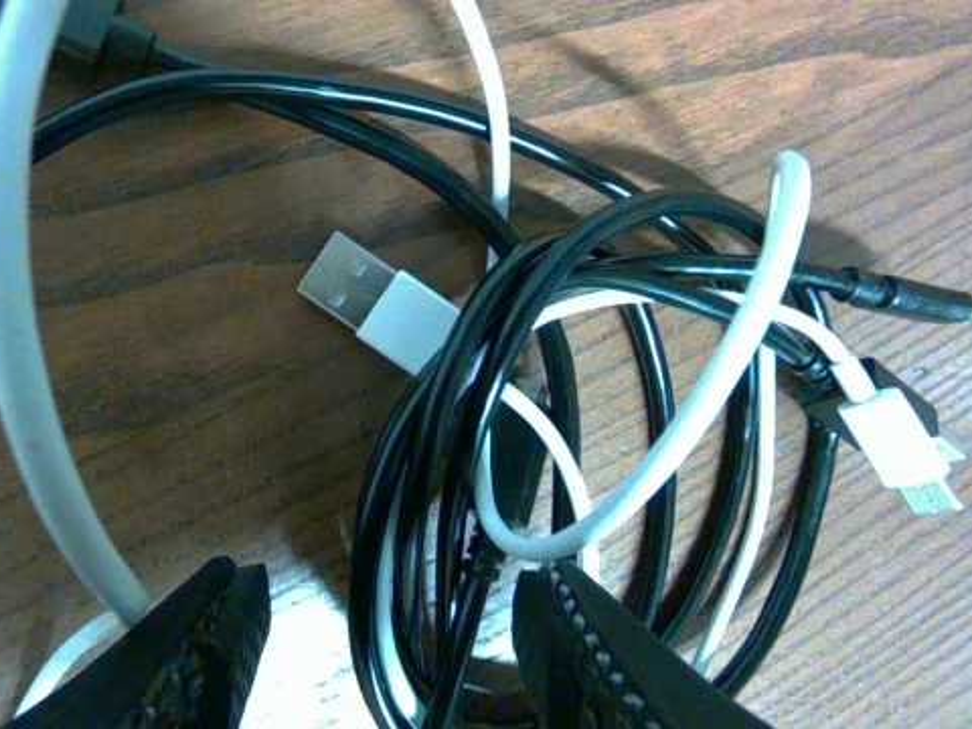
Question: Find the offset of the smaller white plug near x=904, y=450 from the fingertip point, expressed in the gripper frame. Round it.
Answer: Move 10 centimetres right, 0 centimetres up and 4 centimetres forward.

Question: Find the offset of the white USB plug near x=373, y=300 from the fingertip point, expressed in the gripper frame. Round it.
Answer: Move 0 centimetres left, 3 centimetres up and 3 centimetres forward.

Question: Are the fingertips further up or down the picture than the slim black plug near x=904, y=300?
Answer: The fingertips are further down in the picture.

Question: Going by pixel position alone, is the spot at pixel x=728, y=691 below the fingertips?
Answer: Yes.

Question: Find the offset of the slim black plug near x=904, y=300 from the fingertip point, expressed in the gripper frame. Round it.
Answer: Move 10 centimetres right, 3 centimetres up and 5 centimetres forward.

